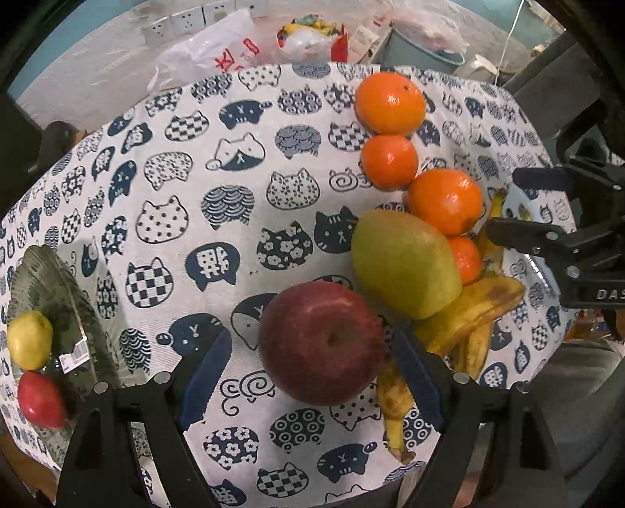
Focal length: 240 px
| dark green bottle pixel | dark green bottle not visible |
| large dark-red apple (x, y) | (x=322, y=343) |
